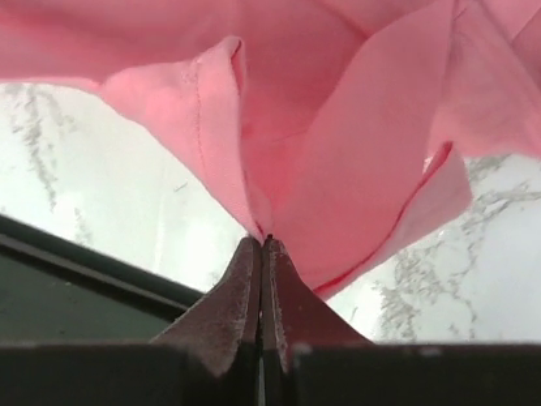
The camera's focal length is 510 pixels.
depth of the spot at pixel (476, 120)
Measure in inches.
9.7
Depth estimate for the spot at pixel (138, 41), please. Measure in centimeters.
27.7
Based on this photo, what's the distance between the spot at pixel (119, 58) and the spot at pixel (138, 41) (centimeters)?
1.4
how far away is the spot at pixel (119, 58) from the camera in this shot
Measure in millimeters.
277
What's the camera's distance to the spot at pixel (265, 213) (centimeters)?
16.4
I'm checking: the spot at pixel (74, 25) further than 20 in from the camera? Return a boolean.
false
